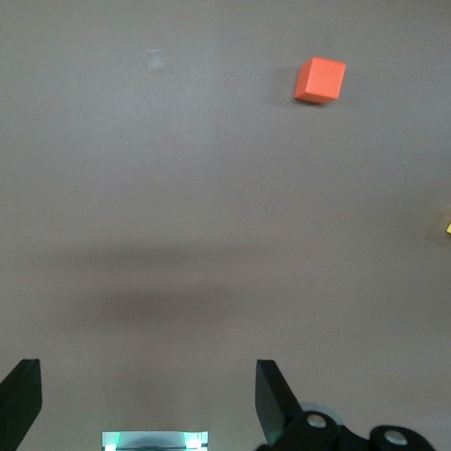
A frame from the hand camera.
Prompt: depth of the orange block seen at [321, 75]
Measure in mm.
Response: 511mm

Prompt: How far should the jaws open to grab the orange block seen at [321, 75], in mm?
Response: 59mm

